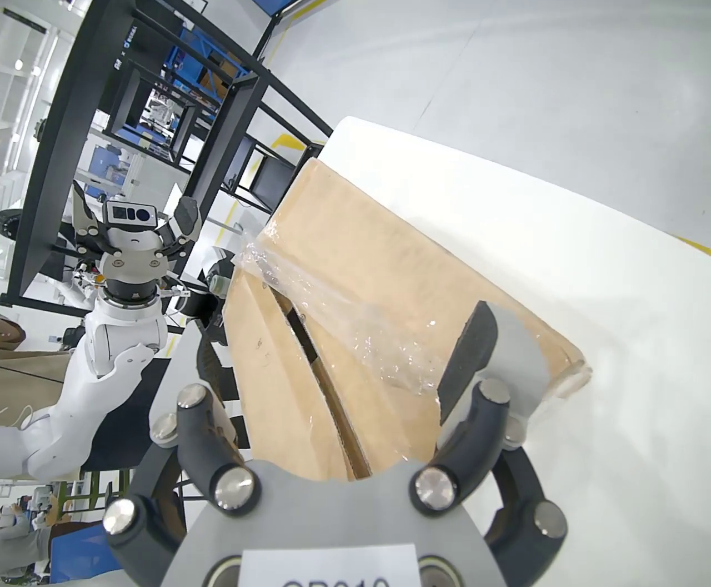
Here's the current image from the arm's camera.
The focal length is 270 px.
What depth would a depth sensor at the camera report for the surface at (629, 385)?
0.192 m.
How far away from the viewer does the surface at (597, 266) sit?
0.222 m.
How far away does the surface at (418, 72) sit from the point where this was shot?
1.328 m.
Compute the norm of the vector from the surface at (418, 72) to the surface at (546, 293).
1.603 m.
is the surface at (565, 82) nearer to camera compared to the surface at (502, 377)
No.
